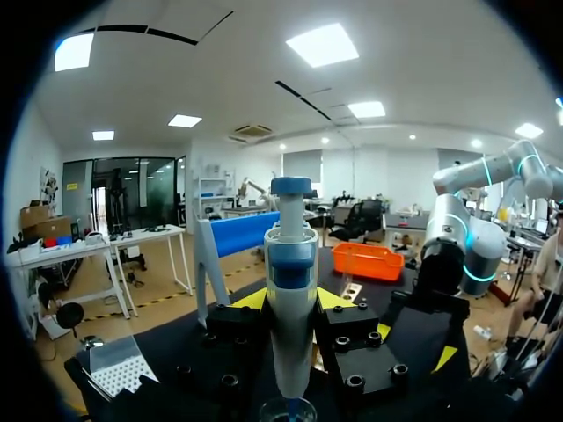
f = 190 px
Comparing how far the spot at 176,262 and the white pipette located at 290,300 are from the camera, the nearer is the white pipette located at 290,300.
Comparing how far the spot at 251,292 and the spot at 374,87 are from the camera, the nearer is the spot at 251,292.
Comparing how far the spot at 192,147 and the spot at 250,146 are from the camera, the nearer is the spot at 192,147.
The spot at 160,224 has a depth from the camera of 15.5 feet.
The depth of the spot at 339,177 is 18.1 feet.
